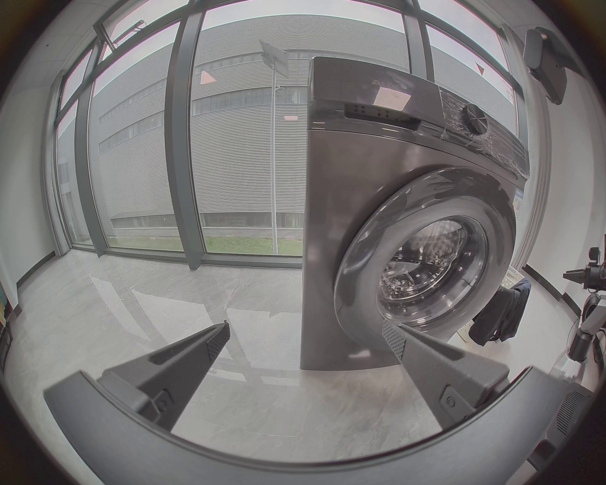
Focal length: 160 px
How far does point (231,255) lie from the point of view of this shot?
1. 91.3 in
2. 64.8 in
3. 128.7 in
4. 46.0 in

4.

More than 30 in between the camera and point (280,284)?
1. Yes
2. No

1.

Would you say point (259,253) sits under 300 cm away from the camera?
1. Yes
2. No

1.

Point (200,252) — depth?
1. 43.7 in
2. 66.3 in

1.

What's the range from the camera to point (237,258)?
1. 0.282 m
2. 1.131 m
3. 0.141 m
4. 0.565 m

2.

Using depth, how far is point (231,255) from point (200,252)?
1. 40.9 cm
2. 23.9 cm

2.

